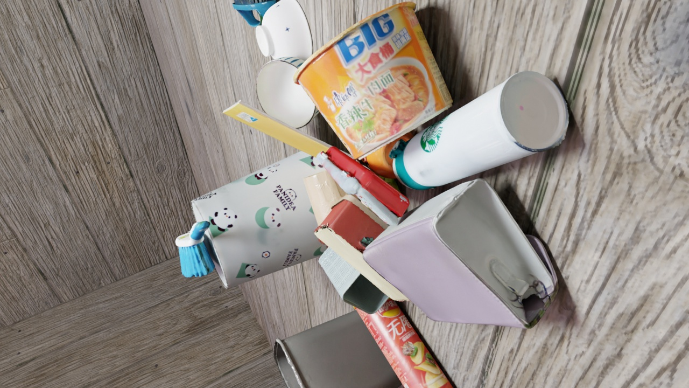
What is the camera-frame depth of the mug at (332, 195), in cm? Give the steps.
Edges: (316, 223), (362, 204)
Physical size parallel to the image plane: about 8.4 cm
Size in pixels = sqrt((362 - 316)^2 + (223 - 204)^2) = 50 px
Focal length: about 490 px
Distance = focal length * physical size / size in pixels = 490 * 8.4 / 50 = 82.3 cm
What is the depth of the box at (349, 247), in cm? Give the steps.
Edges: (319, 225), (408, 299)
Physical size parallel to the image plane: about 16.8 cm
Size in pixels = sqrt((408 - 319)^2 + (299 - 225)^2) = 116 px
Distance = focal length * physical size / size in pixels = 490 * 16.8 / 116 = 71.0 cm
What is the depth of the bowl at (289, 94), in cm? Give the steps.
Edges: (277, 59), (296, 128)
Physical size parallel to the image plane: about 11.9 cm
Size in pixels = sqrt((296 - 277)^2 + (128 - 59)^2) = 72 px
Distance = focal length * physical size / size in pixels = 490 * 11.9 / 72 = 81.0 cm
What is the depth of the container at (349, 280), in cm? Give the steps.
Edges: (318, 258), (378, 309)
Physical size parallel to the image plane: about 13.4 cm
Size in pixels = sqrt((378 - 318)^2 + (309 - 258)^2) = 79 px
Distance = focal length * physical size / size in pixels = 490 * 13.4 / 79 = 83.1 cm
